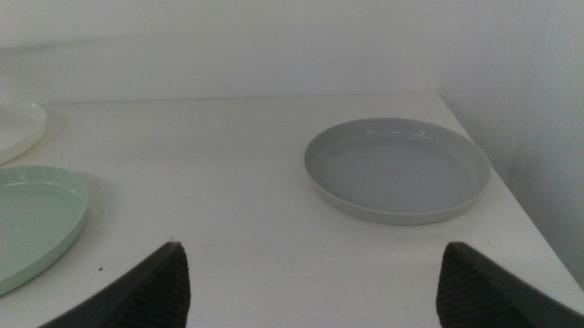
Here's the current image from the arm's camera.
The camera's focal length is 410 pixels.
* **the mint green bowl at [33, 223] along-axis offset from fingertips (cm):** 23.4
* **the grey bowl at [396, 169] L-R distance from jaws (cm; count right as positive):** +10.3
* **fingers to the grey bowl at [396, 169] forward along the approach axis (cm):** 31.0
